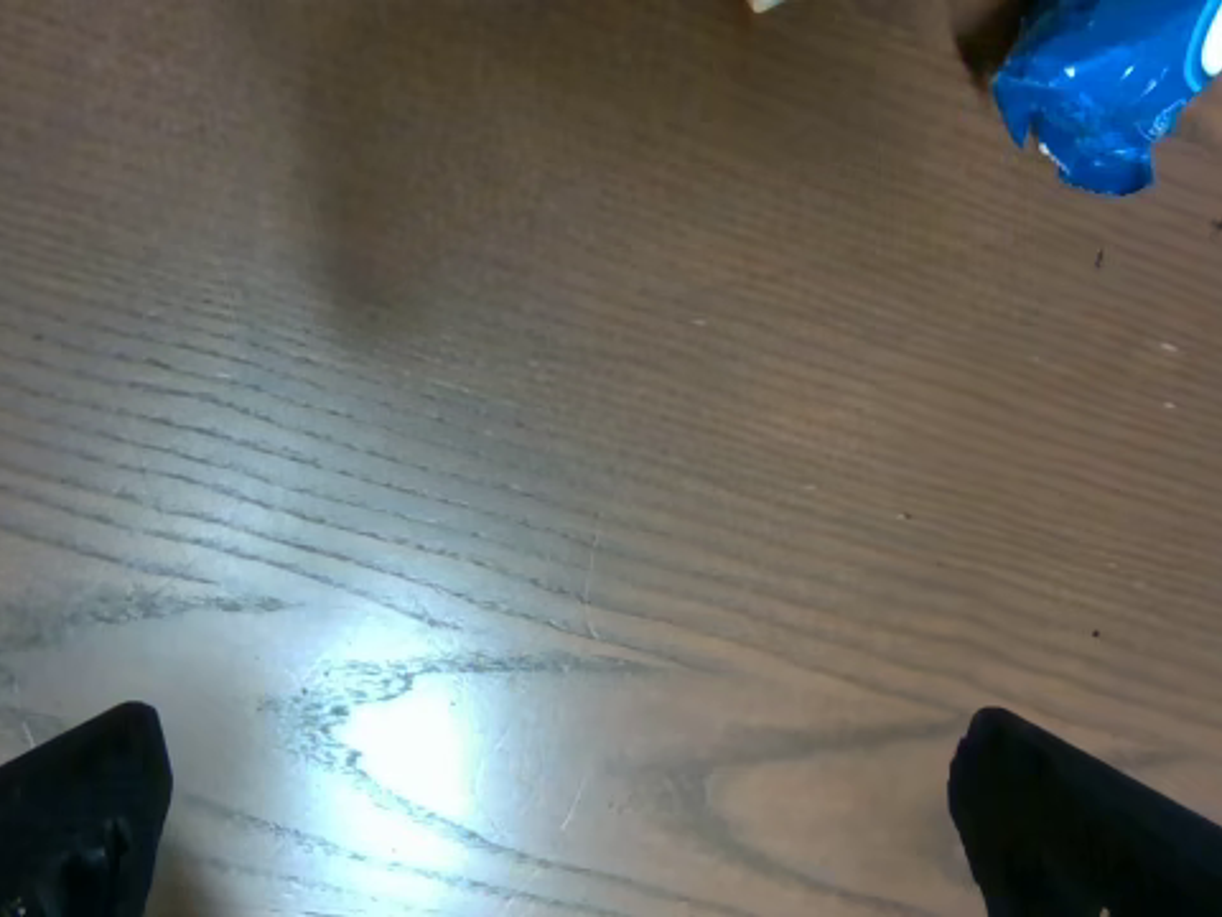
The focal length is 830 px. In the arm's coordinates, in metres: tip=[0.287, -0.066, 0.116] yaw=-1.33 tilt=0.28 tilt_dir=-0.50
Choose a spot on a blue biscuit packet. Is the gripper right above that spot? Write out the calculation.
Blue biscuit packet: at (1113, 62)
Going straight down, the gripper lands at: (459, 468)
Error right in the image: about 0.145 m
Error up in the image: about 0.098 m
Image right, in the arm's axes = (cos(yaw), sin(yaw)) = (cos(-1.33), sin(-1.33)) = (0.238, -0.971)
Image up, in the arm's axes = (-sin(yaw), cos(yaw)) = (0.971, 0.238)
Move = error right * image right + error up * image up = 0.145 * (0.238, -0.971) + 0.098 * (0.971, 0.238) = (0.130, -0.117) m
New position = tip + move = (0.287, -0.066) + (0.130, -0.117) = (0.417, -0.183) m
Distance to move = sqrt(0.130^2 + (-0.117)^2) = 0.175 m
Lined up (within 0.02 m)? 0.175 >= 0.02, so no
